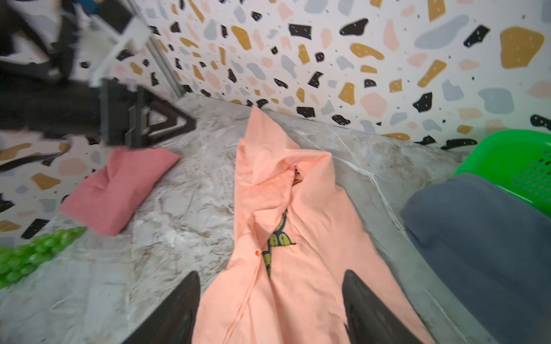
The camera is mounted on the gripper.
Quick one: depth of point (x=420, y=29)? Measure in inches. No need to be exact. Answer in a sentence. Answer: Point (x=420, y=29) sits 12 inches from the camera.
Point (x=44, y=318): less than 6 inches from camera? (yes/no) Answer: no
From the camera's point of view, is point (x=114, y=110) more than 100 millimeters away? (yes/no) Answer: yes
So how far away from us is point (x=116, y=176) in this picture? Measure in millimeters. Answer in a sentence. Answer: Point (x=116, y=176) has a depth from the camera of 501 millimeters.
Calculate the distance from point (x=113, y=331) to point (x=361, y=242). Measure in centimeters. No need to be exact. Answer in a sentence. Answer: The Euclidean distance from point (x=113, y=331) to point (x=361, y=242) measures 45 centimeters.
